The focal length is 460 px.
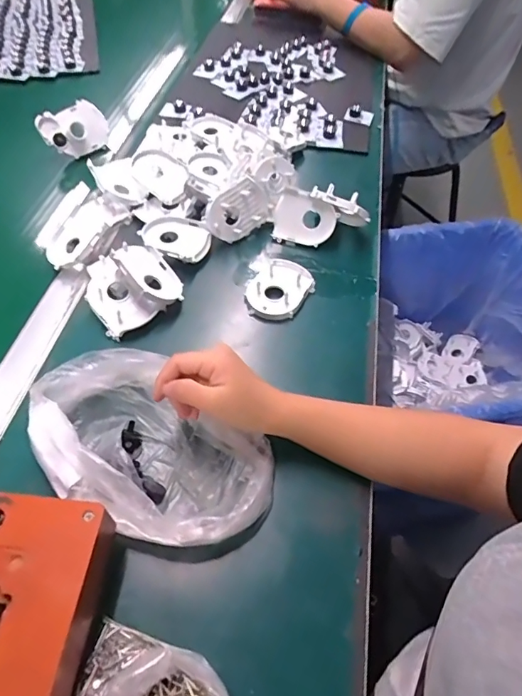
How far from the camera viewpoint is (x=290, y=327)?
1.746ft

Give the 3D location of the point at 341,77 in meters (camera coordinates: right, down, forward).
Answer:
(0.153, -0.517, 0.879)

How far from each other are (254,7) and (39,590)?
3.815 ft

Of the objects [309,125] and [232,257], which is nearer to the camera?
[232,257]

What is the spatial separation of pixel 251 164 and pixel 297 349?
275mm

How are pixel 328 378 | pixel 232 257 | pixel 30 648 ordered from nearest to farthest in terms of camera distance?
pixel 30 648, pixel 328 378, pixel 232 257

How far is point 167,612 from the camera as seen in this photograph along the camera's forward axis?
1.188 feet

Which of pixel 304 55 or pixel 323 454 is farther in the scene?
pixel 304 55

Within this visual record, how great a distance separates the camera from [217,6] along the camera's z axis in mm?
1789

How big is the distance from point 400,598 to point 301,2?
3.644ft

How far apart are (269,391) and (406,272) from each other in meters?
0.640

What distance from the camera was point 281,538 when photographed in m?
0.401

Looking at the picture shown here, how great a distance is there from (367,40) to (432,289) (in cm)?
52.0

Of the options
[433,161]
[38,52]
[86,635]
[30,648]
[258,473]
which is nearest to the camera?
[30,648]

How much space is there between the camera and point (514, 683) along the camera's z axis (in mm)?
242

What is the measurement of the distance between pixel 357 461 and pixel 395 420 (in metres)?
0.050

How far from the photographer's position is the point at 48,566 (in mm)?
317

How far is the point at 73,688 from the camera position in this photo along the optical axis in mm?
316

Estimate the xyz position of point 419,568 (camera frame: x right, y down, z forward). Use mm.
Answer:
(208, 289, 613)

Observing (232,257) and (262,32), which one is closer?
(232,257)

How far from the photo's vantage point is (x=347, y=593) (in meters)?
0.371

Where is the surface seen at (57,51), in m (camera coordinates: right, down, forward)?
(-0.389, -0.565, 0.878)

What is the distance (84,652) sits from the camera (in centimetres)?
33.2
